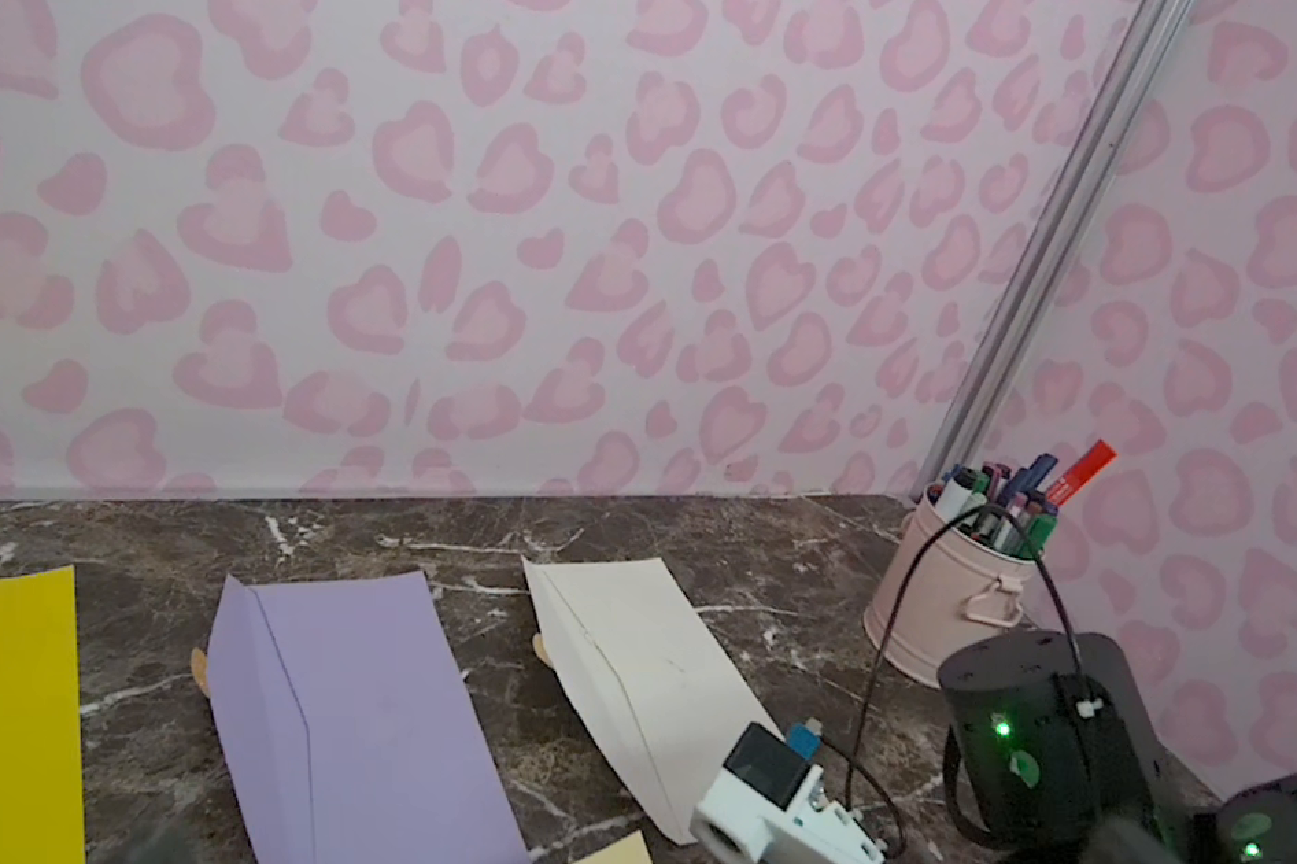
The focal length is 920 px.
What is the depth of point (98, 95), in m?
0.51
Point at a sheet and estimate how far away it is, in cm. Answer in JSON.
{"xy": [656, 687], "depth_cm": 58.6}
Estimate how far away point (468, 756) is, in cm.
49.4
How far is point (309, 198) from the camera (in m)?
0.58
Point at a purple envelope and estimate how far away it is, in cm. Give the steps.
Location: (364, 768)
Opposite edges: (233, 785), (468, 697)
Size in pixels = √((468 - 233)² + (785 - 697)²) = 251 px
Physical size ≈ 13.5 cm
Distance from the camera = focal length × physical size / size in pixels = 920 × 13.5 / 251 = 49.5 cm
